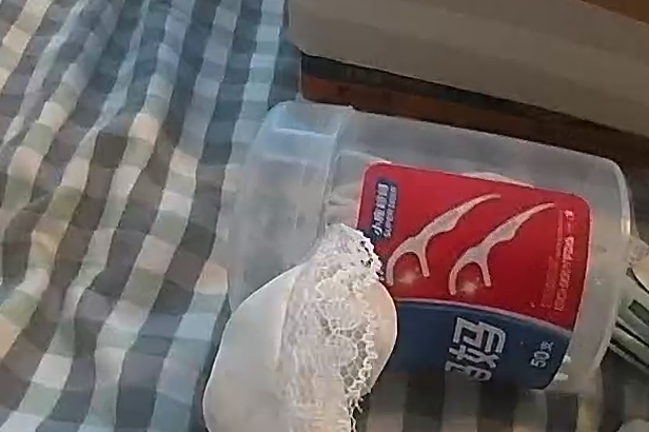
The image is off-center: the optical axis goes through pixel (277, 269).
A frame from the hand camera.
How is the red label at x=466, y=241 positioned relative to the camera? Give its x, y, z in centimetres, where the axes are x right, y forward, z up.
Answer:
(4.3, 12.6, 0.9)
